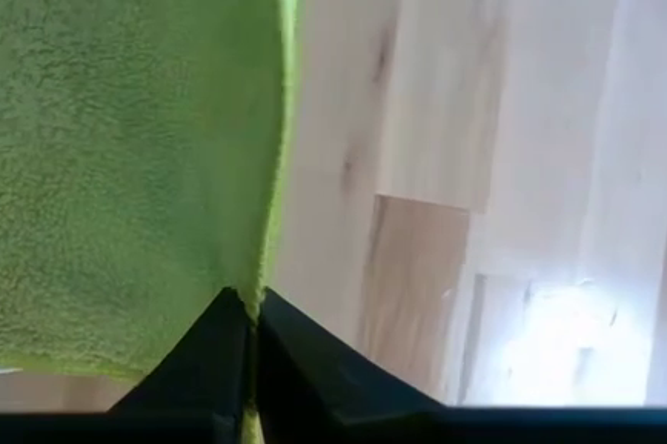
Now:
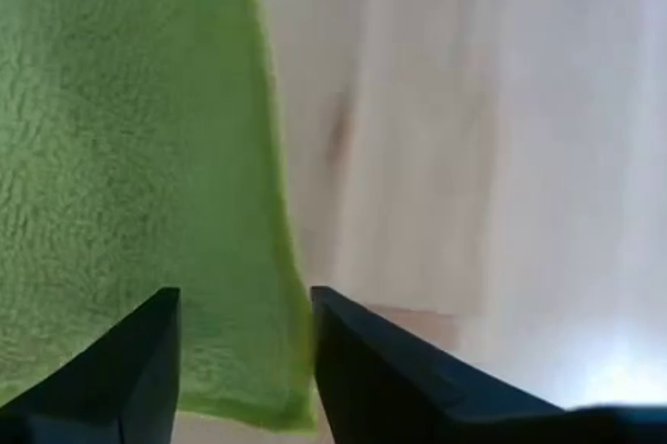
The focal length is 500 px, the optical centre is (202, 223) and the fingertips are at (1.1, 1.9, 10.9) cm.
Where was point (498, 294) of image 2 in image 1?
[501, 194]
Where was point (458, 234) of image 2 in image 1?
[473, 142]
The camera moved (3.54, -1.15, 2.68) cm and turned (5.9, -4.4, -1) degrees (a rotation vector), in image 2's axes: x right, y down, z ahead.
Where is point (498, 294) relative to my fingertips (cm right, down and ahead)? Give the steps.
Match in image 1: (501, 194)
Lens distortion: small
With the camera's turn undone = (501, 194) rotated by (-5.9, 4.4, 1) degrees = (556, 251)
Shift in x = 556 − 498 = 58 px
Pixels from centre = 556 − 202 = 354 px
Depth = (focal length × move right − pixels from centre × move ahead) / shift = (500 × 3.54 − 354 × 2.68) / 58 = (1770 − 948.72) / 58 = 821.28 / 58 = 14.2 cm
Right of the camera = (x − centre x) × depth / focal length = (498 − 202) × 14.2 / 500 = 8.4 cm
Down from the camera = (y − centre y) × depth / focal length = (294 − 223) × 14.2 / 500 = 2.0 cm
From the fingertips = (right, down, depth) − fingertips = (8.4, 2.0, 14.2) − (1.1, 1.9, 10.9) = (7.3, 0.1, 3.3) cm
Between the fingers? no
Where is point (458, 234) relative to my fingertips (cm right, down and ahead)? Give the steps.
Match in image 1: (473, 142)
Lens distortion: small
With the camera's turn undone = (473, 142) rotated by (-5.9, 4.4, 1) degrees = (523, 197)
Shift in x = 523 − 458 = 65 px
Pixels from centre = 523 − 202 = 321 px
Depth = (focal length × move right − pixels from centre × move ahead) / shift = (500 × 3.54 − 321 × 2.68) / 65 = (1770 − 860.28) / 65 = 909.72 / 65 = 14.0 cm
Right of the camera = (x − centre x) × depth / focal length = (458 − 202) × 14.0 / 500 = 7.2 cm
Down from the camera = (y − centre y) × depth / focal length = (234 − 223) × 14.0 / 500 = 0.3 cm
From the fingertips = (right, down, depth) − fingertips = (7.2, 0.3, 14.0) − (1.1, 1.9, 10.9) = (6.1, -1.6, 3.1) cm
Between the fingers? no
